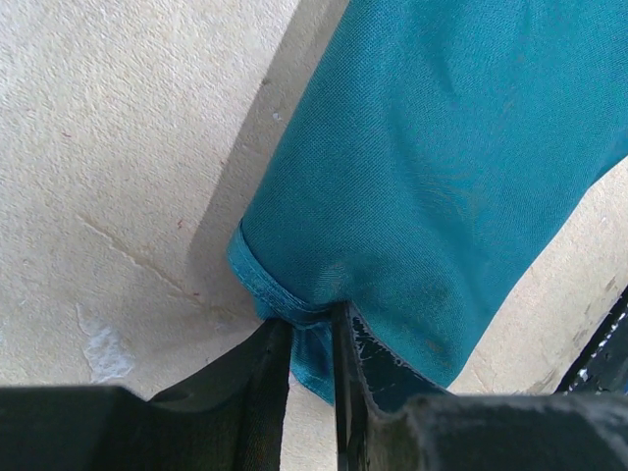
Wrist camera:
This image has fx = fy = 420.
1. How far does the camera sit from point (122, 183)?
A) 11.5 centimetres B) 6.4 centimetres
A) 11.5 centimetres
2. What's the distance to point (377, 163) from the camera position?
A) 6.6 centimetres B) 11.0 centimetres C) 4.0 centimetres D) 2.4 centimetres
B) 11.0 centimetres
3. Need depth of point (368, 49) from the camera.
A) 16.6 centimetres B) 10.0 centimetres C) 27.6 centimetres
B) 10.0 centimetres
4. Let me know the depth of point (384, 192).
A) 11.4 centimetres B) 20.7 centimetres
A) 11.4 centimetres
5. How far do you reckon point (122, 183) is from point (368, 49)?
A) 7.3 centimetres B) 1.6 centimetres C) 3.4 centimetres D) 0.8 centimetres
A) 7.3 centimetres
